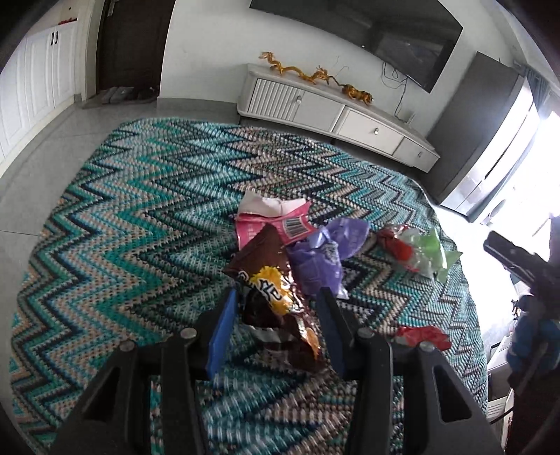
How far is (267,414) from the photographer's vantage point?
4.19 inches

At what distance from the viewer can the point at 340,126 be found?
1.292 m

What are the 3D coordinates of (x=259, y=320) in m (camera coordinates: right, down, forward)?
(-0.010, 0.051, 0.123)

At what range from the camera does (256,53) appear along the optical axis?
1021 mm

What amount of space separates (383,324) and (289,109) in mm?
1303

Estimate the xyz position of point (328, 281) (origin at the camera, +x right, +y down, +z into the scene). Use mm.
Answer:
(35, 31, 144)

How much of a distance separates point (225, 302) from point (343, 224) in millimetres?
128

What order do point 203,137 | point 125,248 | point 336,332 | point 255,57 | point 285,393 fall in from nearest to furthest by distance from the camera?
point 336,332
point 285,393
point 125,248
point 203,137
point 255,57

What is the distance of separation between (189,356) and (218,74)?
1.583m

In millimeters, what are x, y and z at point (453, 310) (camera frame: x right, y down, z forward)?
(247, 105, 212)

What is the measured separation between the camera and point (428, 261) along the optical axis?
0.593 feet

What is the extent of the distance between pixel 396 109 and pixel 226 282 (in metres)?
2.040

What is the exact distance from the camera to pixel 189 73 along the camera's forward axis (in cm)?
106.1

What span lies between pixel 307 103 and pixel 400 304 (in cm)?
128.9

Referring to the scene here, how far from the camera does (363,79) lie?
122.7cm

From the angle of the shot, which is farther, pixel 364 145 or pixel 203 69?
pixel 364 145

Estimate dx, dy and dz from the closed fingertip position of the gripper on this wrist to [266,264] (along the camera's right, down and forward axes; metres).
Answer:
(-0.006, -0.017, 0.000)

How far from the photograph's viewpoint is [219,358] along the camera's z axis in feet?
0.240

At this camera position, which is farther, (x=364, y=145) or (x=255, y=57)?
(x=364, y=145)

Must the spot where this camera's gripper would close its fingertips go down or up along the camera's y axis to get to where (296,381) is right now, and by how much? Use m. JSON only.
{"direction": "down", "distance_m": 0.068}

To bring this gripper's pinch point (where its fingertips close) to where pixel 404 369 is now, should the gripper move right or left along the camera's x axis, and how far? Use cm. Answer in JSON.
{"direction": "right", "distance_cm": 4.9}

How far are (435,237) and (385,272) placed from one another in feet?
0.309

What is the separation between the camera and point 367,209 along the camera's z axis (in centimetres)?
27.6

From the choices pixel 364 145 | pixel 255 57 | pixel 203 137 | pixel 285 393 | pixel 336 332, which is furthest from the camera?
pixel 364 145

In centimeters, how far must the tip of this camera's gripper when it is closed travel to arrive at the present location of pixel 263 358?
5.1

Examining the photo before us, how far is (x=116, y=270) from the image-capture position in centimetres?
13.2

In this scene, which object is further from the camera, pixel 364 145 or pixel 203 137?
pixel 364 145
